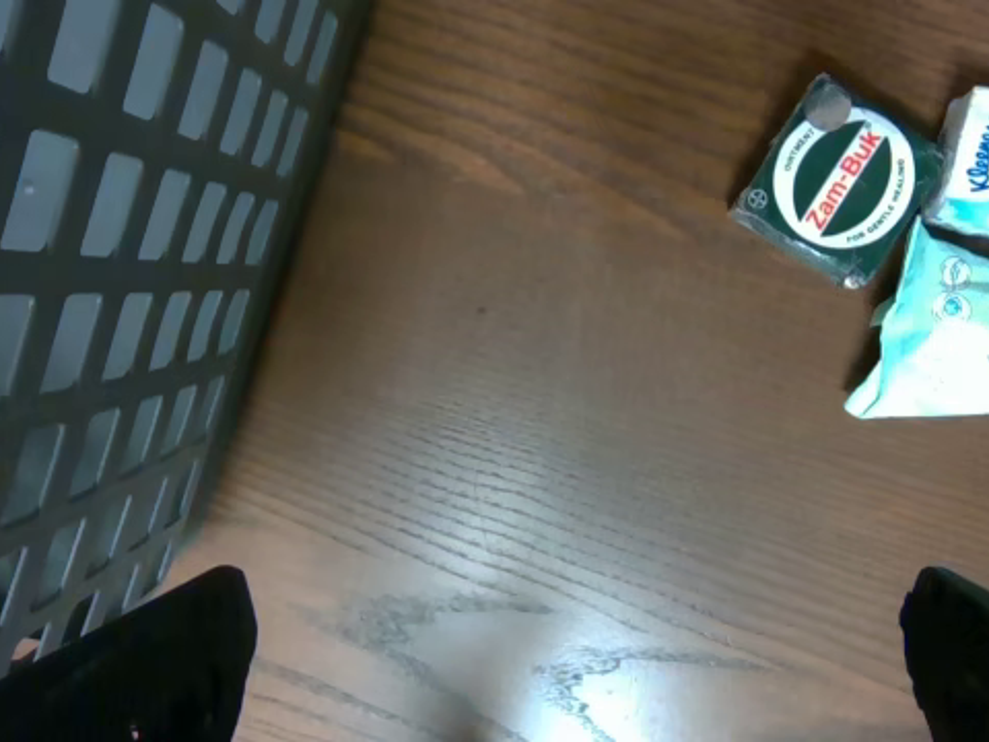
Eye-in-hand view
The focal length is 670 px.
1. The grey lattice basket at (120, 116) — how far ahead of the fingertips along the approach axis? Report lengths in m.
0.093 metres
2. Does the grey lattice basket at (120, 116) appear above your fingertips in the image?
Yes
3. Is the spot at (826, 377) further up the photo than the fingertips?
Yes
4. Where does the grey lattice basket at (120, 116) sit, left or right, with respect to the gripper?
Left
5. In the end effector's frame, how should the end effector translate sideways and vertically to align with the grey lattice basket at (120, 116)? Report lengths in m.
Left: 0.104 metres; up: 0.058 metres
